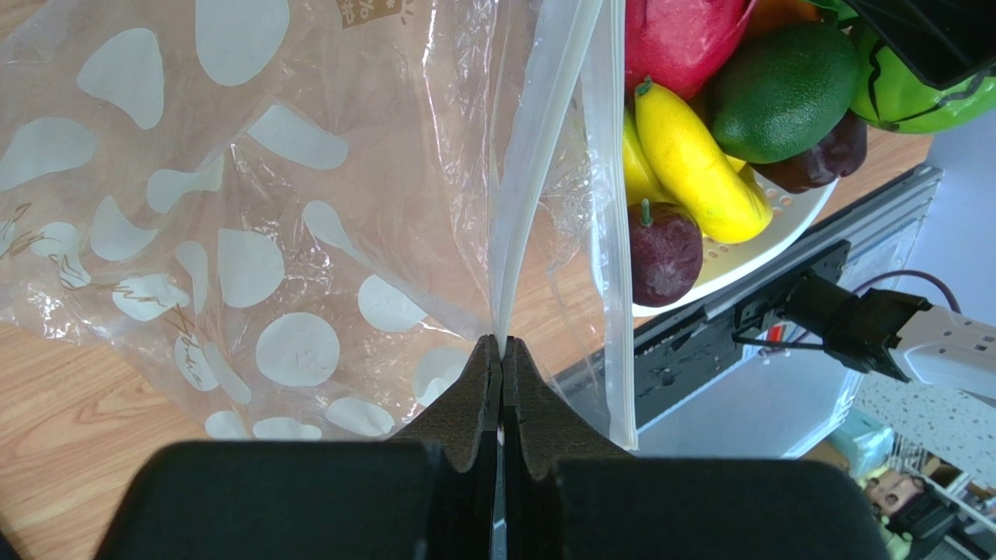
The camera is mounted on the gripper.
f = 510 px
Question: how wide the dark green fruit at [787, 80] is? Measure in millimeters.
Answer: roughly 77 mm

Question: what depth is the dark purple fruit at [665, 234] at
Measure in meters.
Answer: Its depth is about 0.263 m.

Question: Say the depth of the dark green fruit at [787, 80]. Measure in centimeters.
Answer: It's 24.5 cm away.

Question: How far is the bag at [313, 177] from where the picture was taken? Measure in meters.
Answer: 0.262 m or so.

